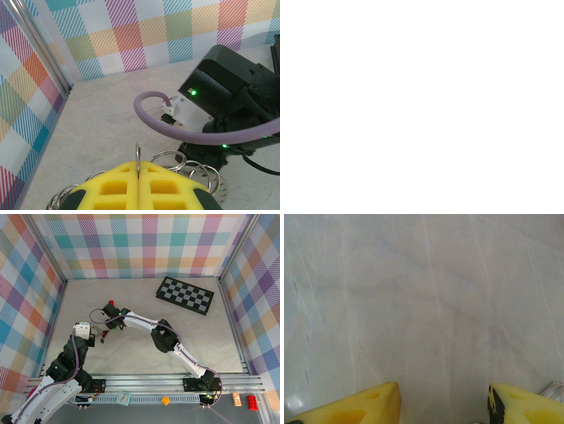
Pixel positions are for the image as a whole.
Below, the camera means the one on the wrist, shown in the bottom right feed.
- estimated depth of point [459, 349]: 94mm.
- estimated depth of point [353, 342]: 98mm.
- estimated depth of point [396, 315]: 97mm.
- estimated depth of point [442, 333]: 95mm.
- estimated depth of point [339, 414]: 75mm.
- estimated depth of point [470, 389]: 92mm.
